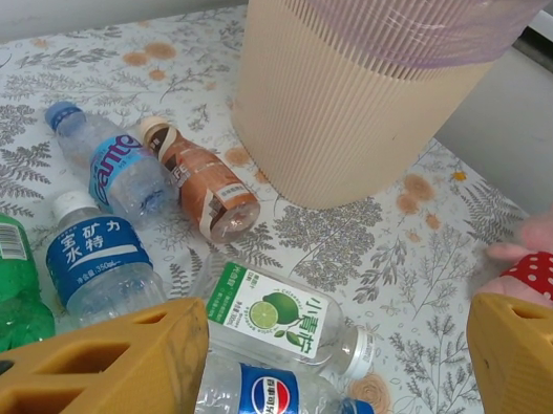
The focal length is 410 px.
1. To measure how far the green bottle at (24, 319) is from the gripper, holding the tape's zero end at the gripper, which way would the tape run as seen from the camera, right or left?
Left
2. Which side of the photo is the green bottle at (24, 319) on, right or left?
Left
